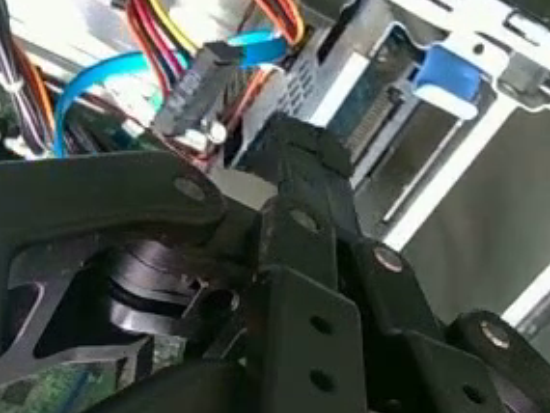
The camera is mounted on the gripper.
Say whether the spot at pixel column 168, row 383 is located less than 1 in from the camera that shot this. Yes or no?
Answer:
No
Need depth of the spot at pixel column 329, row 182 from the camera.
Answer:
Somewhere near 5.8 in.
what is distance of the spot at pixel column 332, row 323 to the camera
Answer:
Looks like 3.7 in.
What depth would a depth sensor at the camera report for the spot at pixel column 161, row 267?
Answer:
The spot at pixel column 161, row 267 sits about 4.2 in away.
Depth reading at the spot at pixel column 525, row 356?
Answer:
I'd say 4.7 in.
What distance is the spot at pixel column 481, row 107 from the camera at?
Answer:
I'd say 8.2 in.
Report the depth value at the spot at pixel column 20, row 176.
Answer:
Depth: 3.7 in.
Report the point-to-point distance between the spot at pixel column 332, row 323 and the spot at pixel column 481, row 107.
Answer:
I get 5.1 in.
